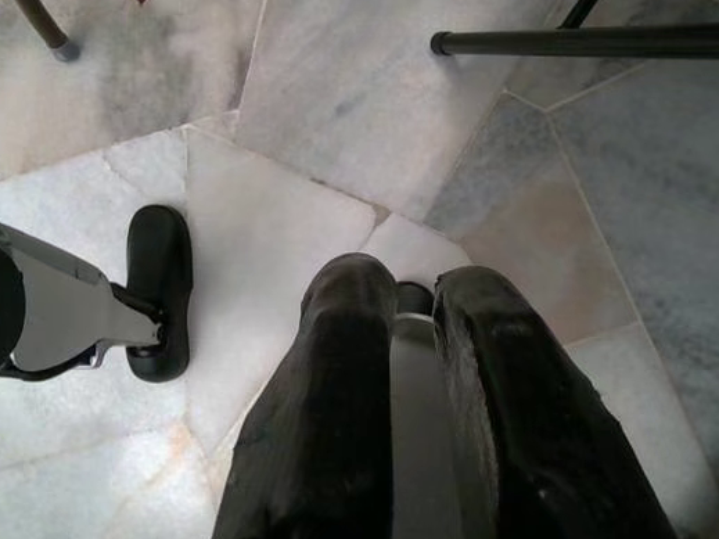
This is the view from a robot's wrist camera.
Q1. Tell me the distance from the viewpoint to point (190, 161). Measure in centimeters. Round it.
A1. about 64 cm

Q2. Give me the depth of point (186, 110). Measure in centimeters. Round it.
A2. about 63 cm

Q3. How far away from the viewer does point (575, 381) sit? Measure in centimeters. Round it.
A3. about 7 cm

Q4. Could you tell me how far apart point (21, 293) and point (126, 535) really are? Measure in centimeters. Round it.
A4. about 46 cm

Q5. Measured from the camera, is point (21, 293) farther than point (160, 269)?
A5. no

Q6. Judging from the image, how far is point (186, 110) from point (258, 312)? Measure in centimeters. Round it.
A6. about 24 cm

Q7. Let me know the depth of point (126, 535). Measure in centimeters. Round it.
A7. about 68 cm

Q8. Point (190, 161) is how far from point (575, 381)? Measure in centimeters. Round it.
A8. about 63 cm

